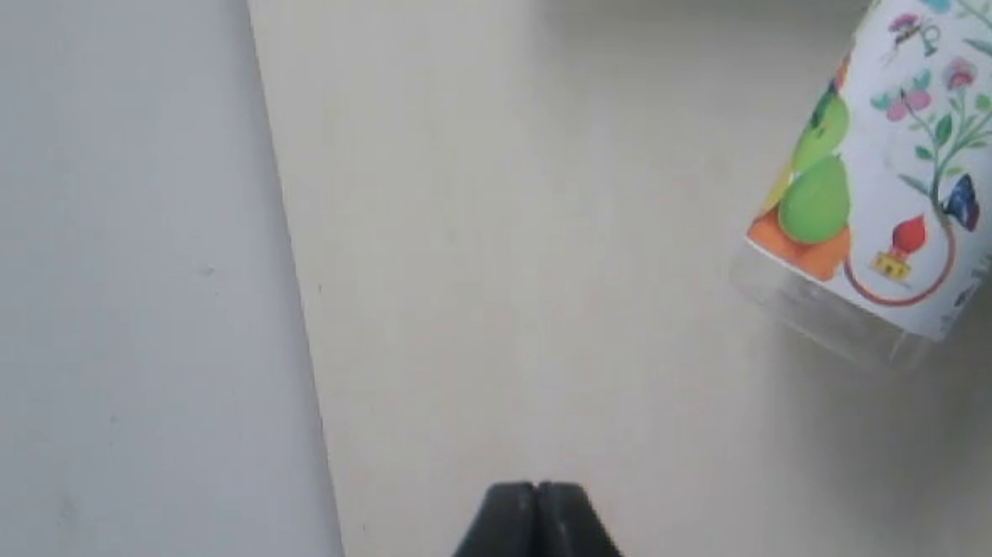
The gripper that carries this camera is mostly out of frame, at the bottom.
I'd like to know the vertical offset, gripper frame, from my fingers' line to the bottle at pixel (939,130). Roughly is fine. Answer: 44 mm up.
